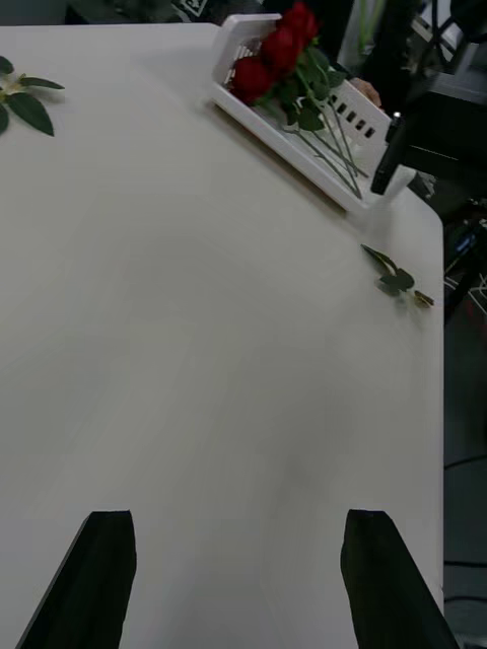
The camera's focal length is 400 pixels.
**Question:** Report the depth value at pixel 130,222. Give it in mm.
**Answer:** 400mm

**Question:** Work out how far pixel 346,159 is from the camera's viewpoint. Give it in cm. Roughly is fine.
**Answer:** 83cm

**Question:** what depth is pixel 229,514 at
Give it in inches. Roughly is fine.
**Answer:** 11in

